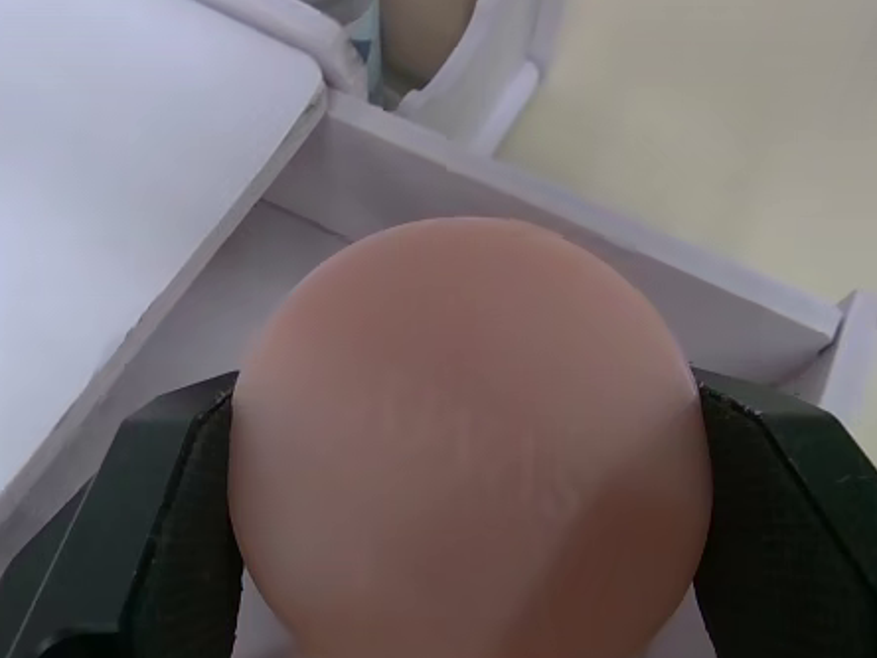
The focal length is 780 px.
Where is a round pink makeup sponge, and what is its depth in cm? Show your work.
Position in the image: (473, 481)
Edge pixels: (232, 466), (708, 466)
Size in pixels = 708 - 232 = 476 px
True size ≈ 5.0 cm
Distance = focal length × true size / size in pixels = 780 × 5.0 / 476 = 8.2 cm
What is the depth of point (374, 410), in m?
0.079
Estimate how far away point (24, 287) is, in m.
0.106
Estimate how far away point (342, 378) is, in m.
0.080
